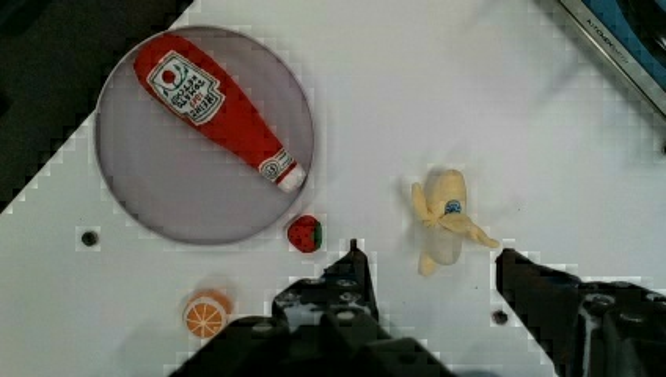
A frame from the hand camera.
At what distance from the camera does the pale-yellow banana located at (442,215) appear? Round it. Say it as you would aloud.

Fifty-seven centimetres.

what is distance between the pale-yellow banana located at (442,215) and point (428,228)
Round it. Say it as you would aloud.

Two centimetres.

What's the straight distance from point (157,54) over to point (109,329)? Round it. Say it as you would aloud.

Thirty-three centimetres.

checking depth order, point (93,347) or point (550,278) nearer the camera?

Point (550,278).

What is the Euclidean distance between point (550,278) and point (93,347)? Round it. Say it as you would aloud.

Fifty-eight centimetres.

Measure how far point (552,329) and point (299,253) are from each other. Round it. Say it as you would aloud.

Forty-five centimetres.

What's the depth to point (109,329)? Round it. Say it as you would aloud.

Fifty-eight centimetres.

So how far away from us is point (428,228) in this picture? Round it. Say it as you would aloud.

Fifty-eight centimetres.

